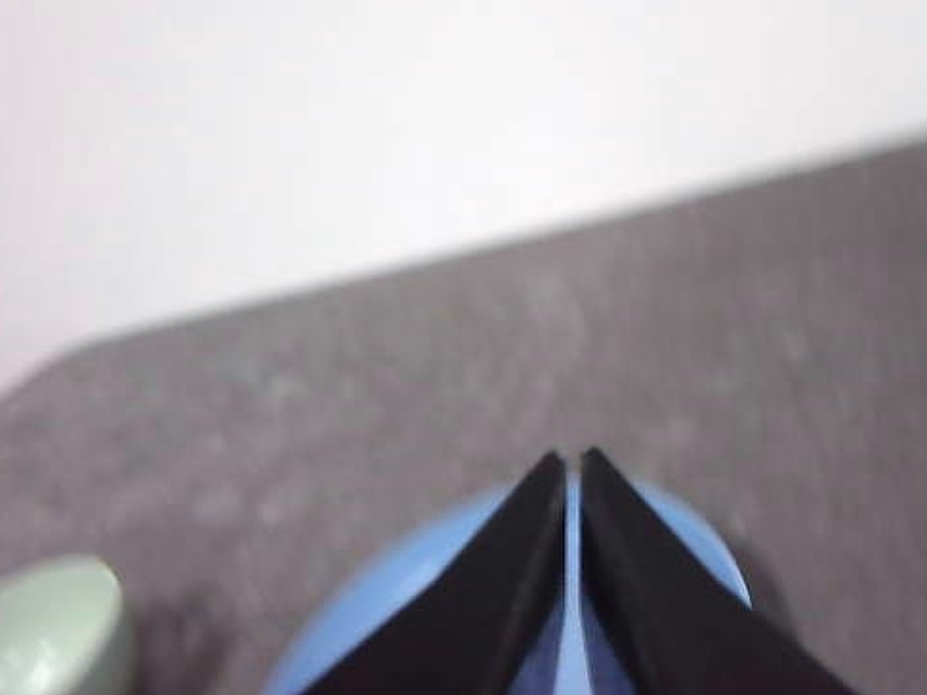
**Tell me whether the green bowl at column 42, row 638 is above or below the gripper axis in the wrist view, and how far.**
down: 25.9 cm

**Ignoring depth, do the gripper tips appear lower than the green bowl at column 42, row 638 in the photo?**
nope

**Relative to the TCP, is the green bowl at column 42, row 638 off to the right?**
nope

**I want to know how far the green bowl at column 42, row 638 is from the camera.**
43.7 cm

